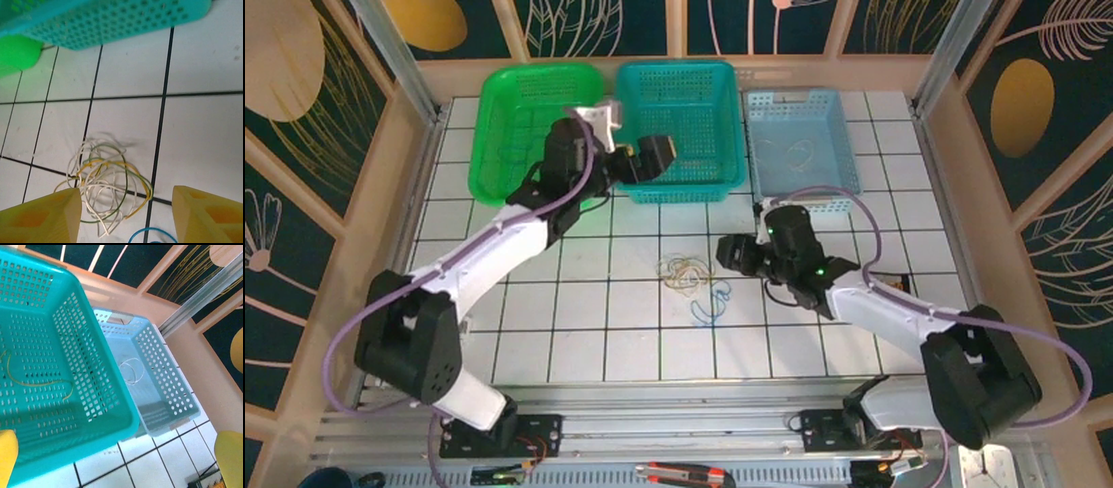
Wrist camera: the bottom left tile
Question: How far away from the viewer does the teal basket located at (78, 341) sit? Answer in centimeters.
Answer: About 38.7 cm.

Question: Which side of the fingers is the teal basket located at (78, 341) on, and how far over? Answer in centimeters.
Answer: That's 6.9 cm to the left.

